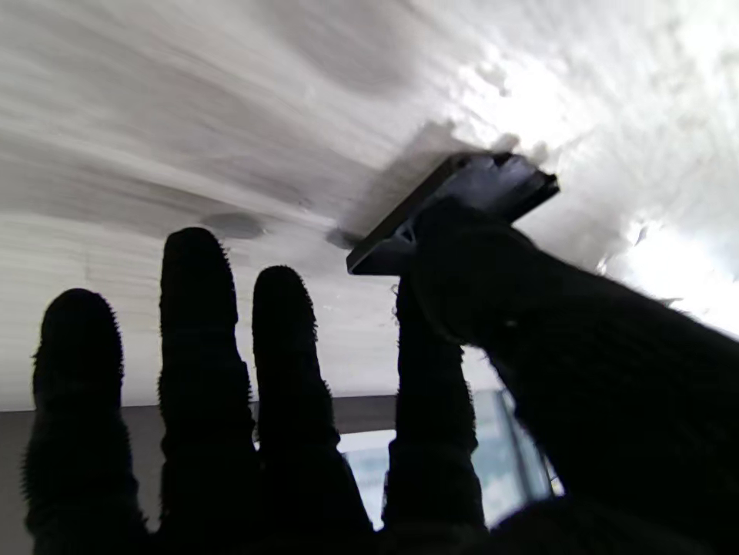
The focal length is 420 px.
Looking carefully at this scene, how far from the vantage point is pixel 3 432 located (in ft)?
1.121

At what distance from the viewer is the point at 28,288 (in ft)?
0.406

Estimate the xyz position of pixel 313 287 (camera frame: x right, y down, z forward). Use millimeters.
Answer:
(-23, 4, 171)

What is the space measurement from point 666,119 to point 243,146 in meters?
0.100

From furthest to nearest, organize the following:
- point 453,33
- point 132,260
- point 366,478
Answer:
point 366,478, point 132,260, point 453,33

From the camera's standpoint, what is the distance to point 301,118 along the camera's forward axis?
8.3 cm

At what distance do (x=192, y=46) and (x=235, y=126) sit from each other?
0.019 meters

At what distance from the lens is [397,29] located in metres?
0.069

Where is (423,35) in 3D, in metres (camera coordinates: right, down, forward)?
(0.009, -0.040, 0.072)

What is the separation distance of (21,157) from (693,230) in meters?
0.229

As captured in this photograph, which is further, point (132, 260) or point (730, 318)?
point (730, 318)

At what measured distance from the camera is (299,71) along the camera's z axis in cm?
7.2

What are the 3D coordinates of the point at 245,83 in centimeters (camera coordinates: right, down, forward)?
(-2.2, -3.4, 7.2)

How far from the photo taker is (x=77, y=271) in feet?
0.396

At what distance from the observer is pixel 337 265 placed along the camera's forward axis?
0.505ft

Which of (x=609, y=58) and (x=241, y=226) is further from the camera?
(x=241, y=226)

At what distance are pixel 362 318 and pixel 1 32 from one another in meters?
0.189

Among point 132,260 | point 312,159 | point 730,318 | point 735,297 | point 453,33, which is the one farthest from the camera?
point 730,318

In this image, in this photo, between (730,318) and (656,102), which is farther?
(730,318)

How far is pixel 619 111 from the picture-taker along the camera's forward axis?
102 mm

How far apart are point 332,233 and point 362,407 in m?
0.613

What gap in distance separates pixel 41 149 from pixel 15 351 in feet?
0.523

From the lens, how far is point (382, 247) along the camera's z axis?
132 millimetres
